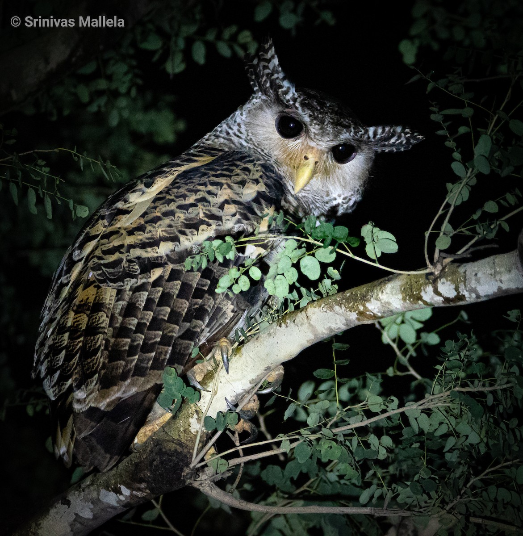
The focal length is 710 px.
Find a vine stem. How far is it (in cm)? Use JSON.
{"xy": [337, 251], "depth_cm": 82.2}
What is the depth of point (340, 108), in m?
1.064
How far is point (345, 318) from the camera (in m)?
0.825
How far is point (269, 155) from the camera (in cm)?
109.2
